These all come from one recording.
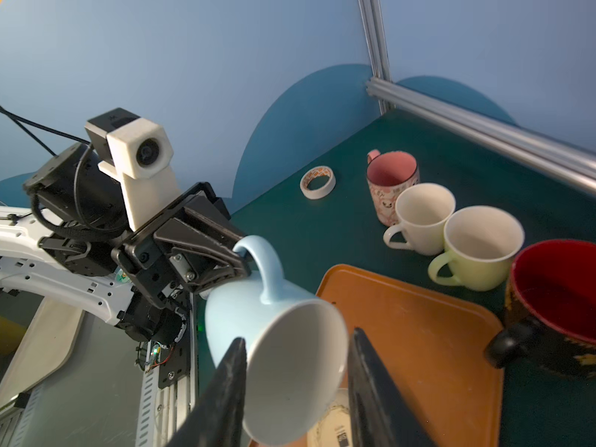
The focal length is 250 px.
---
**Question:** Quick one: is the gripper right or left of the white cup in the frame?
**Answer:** left

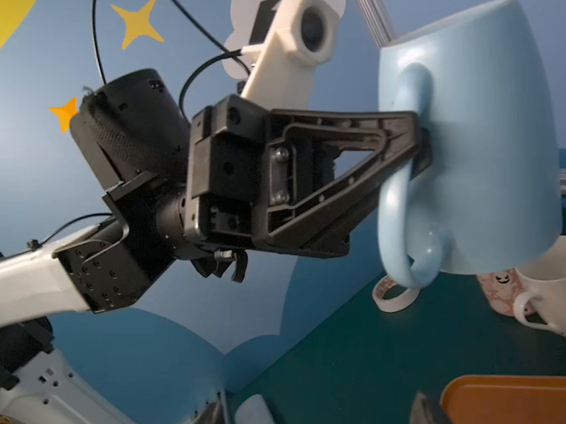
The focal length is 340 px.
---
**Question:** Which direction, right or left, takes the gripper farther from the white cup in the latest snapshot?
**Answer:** left

